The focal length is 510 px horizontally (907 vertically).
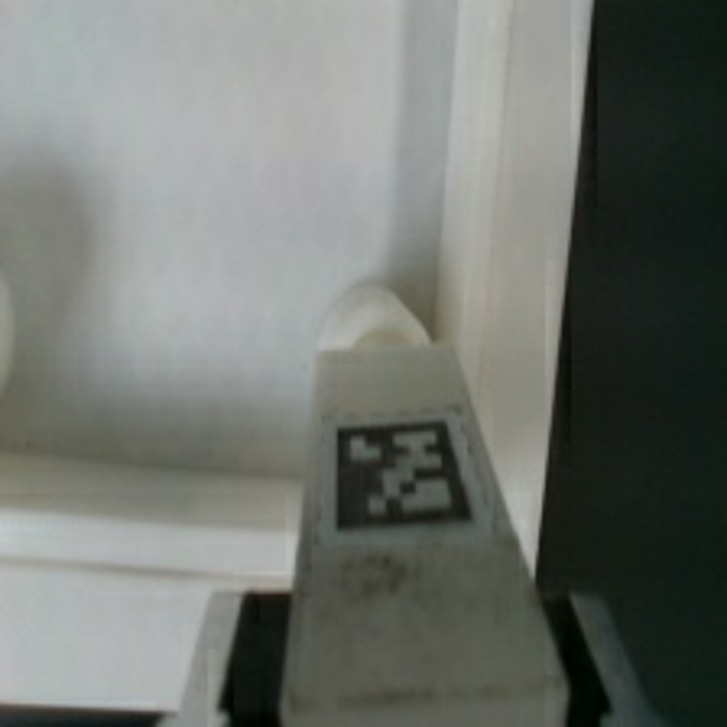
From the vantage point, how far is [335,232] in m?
0.150

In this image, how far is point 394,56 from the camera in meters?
0.147

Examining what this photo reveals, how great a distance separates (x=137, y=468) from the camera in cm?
14.8

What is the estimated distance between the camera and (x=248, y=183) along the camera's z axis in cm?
14.5

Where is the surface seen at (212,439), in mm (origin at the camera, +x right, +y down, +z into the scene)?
(-46, 14, 152)

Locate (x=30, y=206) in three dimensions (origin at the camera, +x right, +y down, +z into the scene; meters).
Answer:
(-0.091, -0.023, 0.138)

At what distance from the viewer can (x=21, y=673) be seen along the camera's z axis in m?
0.127

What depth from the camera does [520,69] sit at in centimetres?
12.8

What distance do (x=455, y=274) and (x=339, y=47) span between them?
49 millimetres

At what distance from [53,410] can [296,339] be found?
69mm

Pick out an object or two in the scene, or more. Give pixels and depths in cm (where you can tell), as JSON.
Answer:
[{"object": "held leg", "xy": [407, 520]}, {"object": "panel", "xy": [163, 196], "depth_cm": 14.3}]

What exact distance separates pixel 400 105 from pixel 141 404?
0.292ft

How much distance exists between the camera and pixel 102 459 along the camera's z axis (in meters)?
0.148

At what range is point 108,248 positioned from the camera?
14.2 centimetres

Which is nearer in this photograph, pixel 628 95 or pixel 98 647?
pixel 98 647

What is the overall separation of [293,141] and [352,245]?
2.4 cm
